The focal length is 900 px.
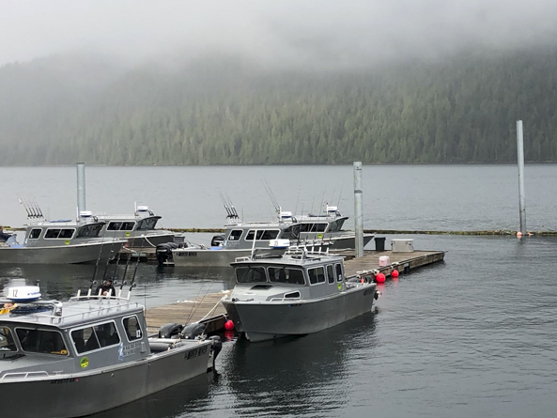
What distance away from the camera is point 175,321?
34236 millimetres

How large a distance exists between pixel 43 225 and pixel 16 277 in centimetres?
818

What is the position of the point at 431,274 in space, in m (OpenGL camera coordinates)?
(9.05, -3.91, -52.26)

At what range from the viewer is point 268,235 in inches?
2220

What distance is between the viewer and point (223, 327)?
3379 cm

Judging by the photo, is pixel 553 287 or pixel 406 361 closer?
pixel 406 361

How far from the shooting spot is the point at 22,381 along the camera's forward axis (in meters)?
21.8

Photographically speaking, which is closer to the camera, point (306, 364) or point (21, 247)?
point (306, 364)

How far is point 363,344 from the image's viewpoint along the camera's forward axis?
32.5m

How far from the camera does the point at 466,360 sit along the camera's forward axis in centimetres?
2895

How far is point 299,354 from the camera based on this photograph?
31.3 m

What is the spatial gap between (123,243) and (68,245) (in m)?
3.57

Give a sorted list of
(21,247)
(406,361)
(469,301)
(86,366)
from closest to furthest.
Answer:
(86,366) → (406,361) → (469,301) → (21,247)

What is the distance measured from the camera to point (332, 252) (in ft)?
193

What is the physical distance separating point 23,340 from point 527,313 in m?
22.5

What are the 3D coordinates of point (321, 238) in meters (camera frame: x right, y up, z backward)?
(2.76, -1.83, -56.07)

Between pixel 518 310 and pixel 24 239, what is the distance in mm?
38825

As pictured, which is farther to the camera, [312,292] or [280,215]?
[280,215]

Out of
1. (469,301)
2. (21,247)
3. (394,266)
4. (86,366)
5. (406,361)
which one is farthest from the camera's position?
(21,247)

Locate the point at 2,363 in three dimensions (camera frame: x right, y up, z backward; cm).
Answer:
(-639, -366, -2245)

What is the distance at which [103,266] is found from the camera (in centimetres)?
6361

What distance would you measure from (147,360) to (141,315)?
1243mm

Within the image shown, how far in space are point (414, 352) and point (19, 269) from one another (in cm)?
3806
